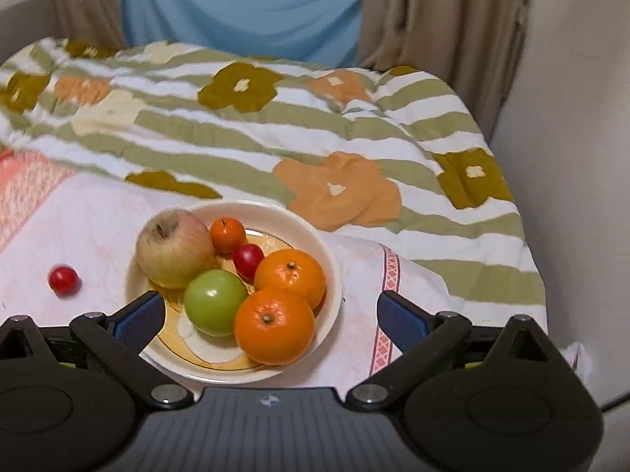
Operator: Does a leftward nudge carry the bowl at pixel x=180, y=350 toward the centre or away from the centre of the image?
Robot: away from the centre
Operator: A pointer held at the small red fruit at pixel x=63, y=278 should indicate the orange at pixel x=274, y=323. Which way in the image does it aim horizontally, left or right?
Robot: right
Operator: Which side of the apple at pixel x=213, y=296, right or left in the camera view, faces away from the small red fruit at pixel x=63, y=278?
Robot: right
